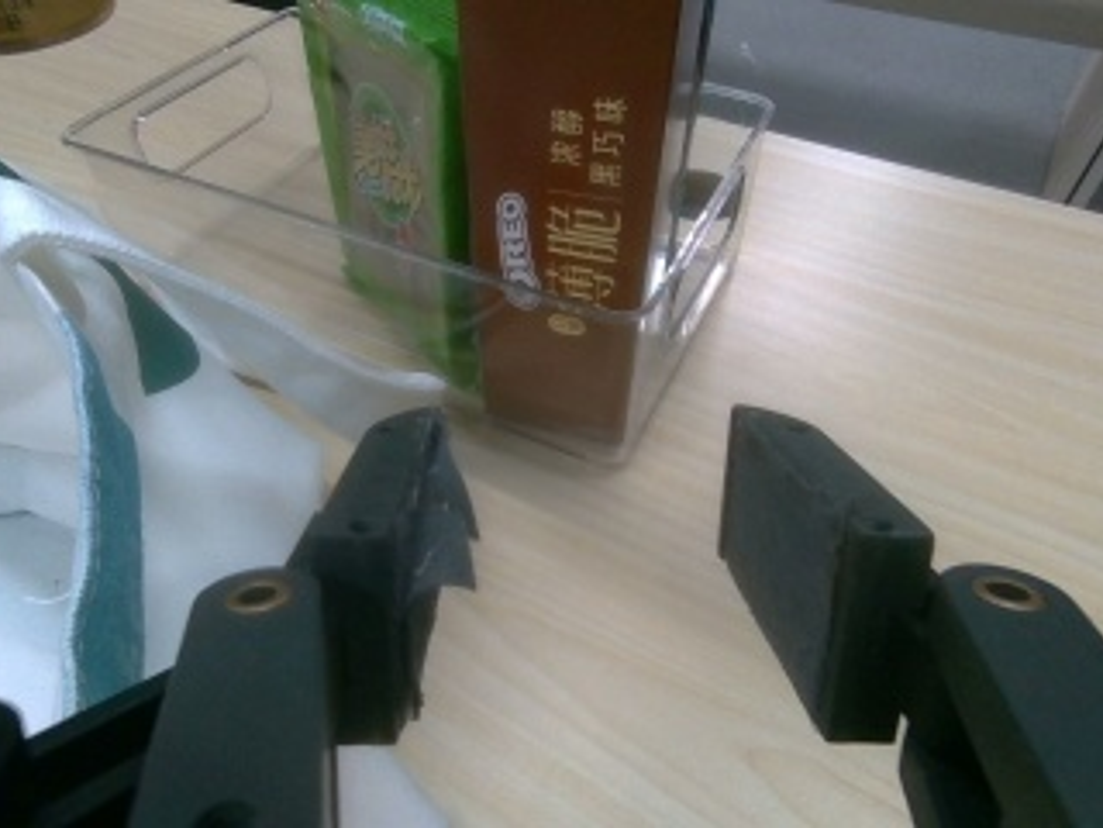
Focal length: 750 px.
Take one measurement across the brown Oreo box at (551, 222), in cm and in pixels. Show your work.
True size: about 6.0 cm
Opposite edges: (470, 222), (673, 222)
Apparent size = 673 - 470 = 203 px
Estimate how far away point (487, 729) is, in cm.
22.1
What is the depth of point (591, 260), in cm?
21.9
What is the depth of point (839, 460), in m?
0.085
